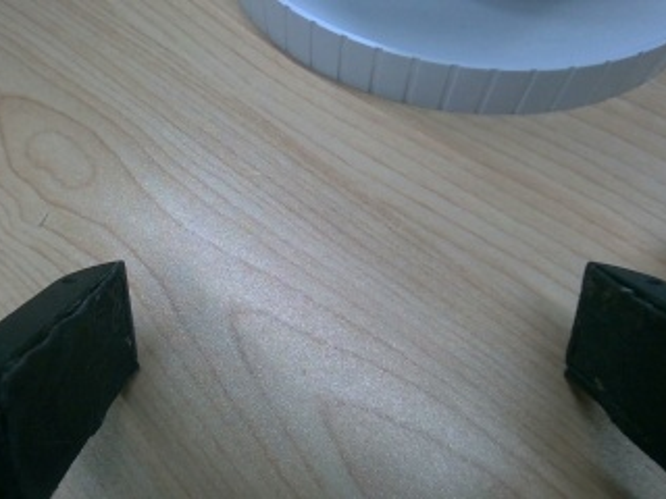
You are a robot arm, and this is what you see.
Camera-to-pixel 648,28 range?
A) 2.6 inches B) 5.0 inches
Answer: B)
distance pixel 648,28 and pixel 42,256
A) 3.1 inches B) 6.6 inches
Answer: B)
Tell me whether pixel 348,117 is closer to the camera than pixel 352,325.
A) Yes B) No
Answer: B)
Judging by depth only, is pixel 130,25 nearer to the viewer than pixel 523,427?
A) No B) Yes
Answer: A)
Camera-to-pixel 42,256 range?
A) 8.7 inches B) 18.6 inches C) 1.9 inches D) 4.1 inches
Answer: D)
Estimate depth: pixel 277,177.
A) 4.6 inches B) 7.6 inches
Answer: A)
